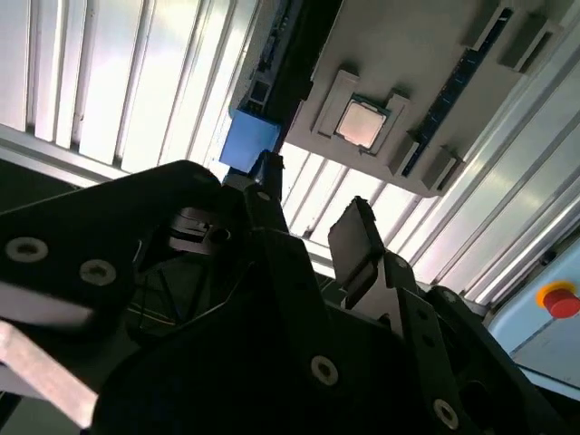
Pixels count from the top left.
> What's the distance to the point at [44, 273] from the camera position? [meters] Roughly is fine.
Approximately 0.06 m
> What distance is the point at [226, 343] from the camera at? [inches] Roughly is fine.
Approximately 3 in
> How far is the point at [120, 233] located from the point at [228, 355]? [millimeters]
Approximately 34 mm
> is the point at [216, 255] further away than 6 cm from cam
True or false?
True
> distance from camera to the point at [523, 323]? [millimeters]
Approximately 391 mm
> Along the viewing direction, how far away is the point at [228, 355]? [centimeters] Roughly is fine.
Approximately 7 cm
